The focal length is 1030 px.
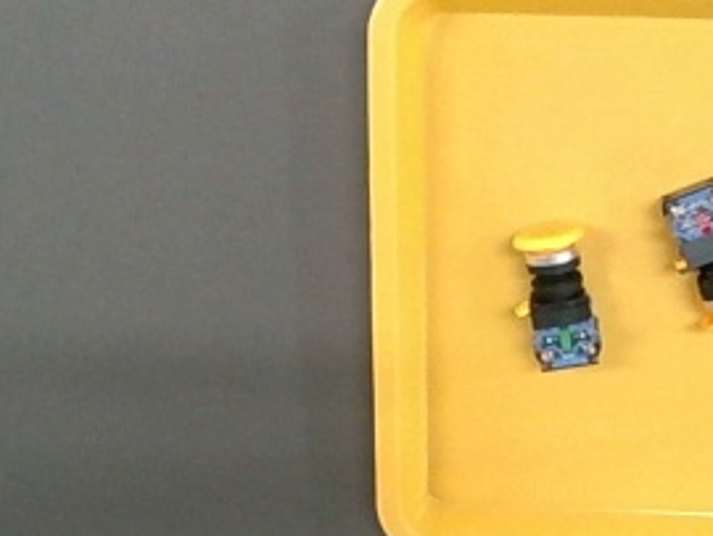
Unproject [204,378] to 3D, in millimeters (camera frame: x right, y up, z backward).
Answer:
(-87, -66, -628)

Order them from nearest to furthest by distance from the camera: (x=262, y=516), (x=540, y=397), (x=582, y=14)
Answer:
(x=582, y=14)
(x=540, y=397)
(x=262, y=516)

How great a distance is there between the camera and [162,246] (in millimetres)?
616

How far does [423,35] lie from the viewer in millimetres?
552

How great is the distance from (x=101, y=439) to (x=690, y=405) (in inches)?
13.95

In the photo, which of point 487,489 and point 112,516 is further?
point 112,516

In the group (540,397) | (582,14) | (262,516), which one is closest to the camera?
(582,14)

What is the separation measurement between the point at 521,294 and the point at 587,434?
92mm

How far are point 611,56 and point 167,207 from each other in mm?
264

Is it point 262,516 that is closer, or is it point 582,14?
point 582,14

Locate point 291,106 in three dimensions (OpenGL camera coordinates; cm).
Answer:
(-3.4, 8.9, -58.2)

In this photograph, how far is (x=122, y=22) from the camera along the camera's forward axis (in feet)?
1.945

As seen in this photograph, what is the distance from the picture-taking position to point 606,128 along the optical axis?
54.5 cm

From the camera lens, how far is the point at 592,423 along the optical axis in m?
0.581

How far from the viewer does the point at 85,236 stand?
2.049ft

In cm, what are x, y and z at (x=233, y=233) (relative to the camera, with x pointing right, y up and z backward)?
(-6.8, 1.9, -60.5)

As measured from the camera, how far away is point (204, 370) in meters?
0.627

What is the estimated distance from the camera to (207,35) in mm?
584

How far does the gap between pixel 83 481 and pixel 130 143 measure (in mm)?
212

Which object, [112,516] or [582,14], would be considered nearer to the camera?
[582,14]

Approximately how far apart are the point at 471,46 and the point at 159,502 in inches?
13.21

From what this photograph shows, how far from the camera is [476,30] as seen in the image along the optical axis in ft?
1.799

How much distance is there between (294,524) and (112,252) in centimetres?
19.5
